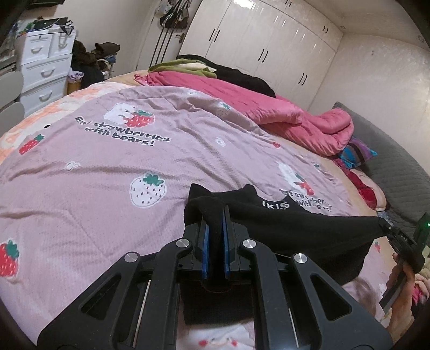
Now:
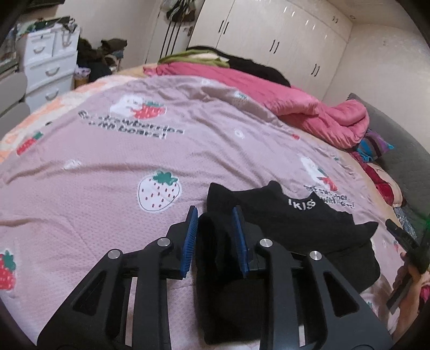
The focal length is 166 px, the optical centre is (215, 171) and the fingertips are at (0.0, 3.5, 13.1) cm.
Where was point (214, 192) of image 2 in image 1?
[194, 192]
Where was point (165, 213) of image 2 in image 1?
[153, 208]
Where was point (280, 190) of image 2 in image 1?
[255, 193]
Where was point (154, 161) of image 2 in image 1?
[144, 165]
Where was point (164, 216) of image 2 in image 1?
[152, 210]
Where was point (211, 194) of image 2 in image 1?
[192, 193]
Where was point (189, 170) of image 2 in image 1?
[173, 173]
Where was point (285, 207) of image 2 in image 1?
[258, 207]
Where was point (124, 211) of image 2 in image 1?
[118, 206]
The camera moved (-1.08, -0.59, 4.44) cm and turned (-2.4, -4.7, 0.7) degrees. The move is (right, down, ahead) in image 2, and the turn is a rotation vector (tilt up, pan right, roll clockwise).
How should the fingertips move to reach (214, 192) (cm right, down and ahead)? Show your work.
Match in image 1: (194, 192)
Lens distortion: small
Corrected for the turn = (194, 192) rotated by (2.4, 4.7, -0.7) degrees = (208, 185)
Disparity in y = 185 - 192 = -7 px, too small to triangulate
Depth by eye ~ 23.0 cm
Right of the camera = (x - centre x) * depth / focal length = (214 - 215) * 23.0 / 166 = -0.1 cm
Down from the camera = (y - centre y) * depth / focal length = (192 - 171) * 23.0 / 166 = 2.9 cm
Offset = (right, down, depth) - fingertips = (-0.1, 2.9, 23.0) - (0.0, 3.5, 13.1) = (-0.1, -0.6, 9.9) cm
Between the fingers? no
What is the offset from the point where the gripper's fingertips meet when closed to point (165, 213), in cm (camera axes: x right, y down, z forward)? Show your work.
Match in image 1: (153, 208)
Lens distortion: small
Corrected for the turn = (153, 208) rotated by (2.4, 4.7, -0.7) degrees = (169, 201)
Disparity in y = 201 - 213 = -12 px
Pixels from centre = 201 - 171 = 30 px
Depth = (focal length * move down - pixels from centre * move ahead) / disparity = (166 * (-0.59) - 30 * 4.44) / (-12) = (-97.94 - 133.2) / (-12) = -231.14 / (-12) = 19.3 cm
Right of the camera ~ -6.1 cm
Down from the camera ~ 5.2 cm
Offset = (right, down, depth) - fingertips = (-6.1, 5.2, 19.3) - (0.0, 3.5, 13.1) = (-6.1, 1.7, 6.2) cm
Between the fingers? no
